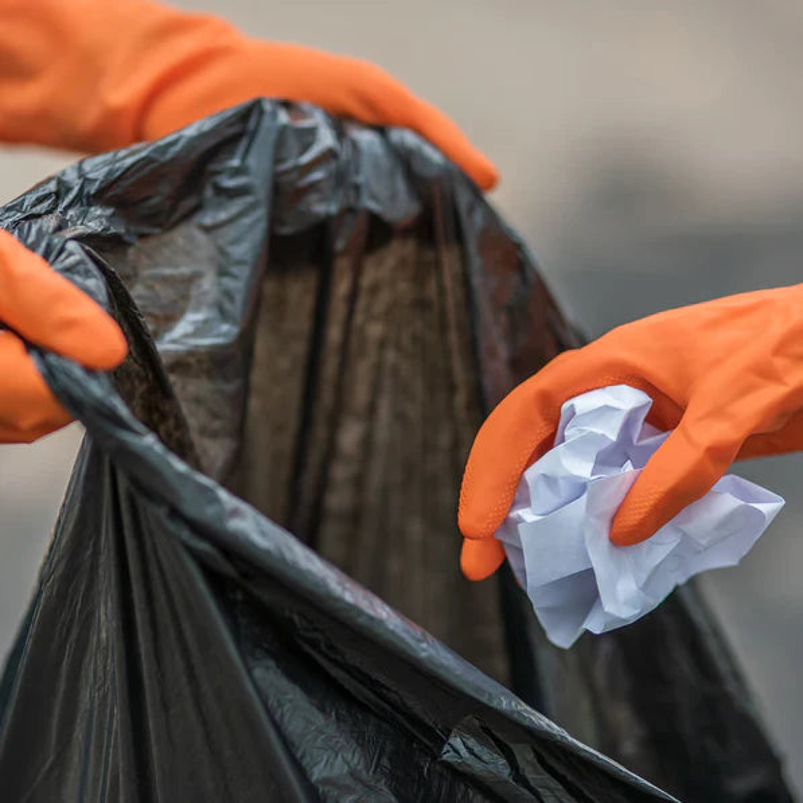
Query: In the real world, how wide is the crumpled white paper? Reply in plain English.
Result: Edge to edge, the crumpled white paper spans 10.5cm.
